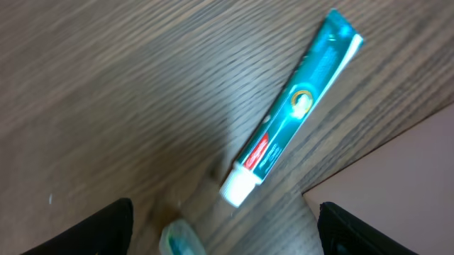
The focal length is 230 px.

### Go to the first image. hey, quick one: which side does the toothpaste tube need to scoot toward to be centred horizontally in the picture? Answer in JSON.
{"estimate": "left"}

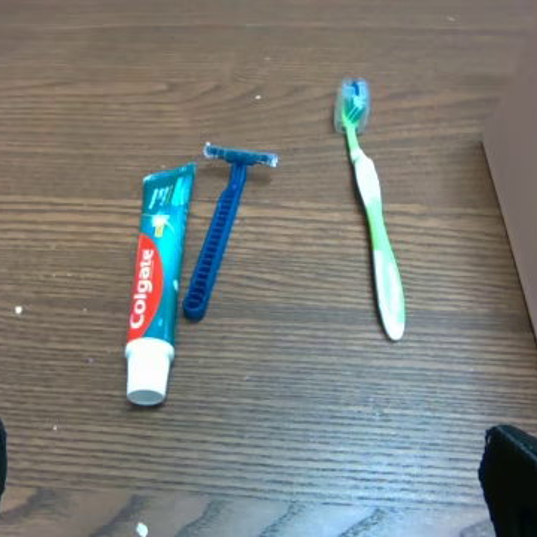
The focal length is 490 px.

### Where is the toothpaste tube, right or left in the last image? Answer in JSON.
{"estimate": "left"}

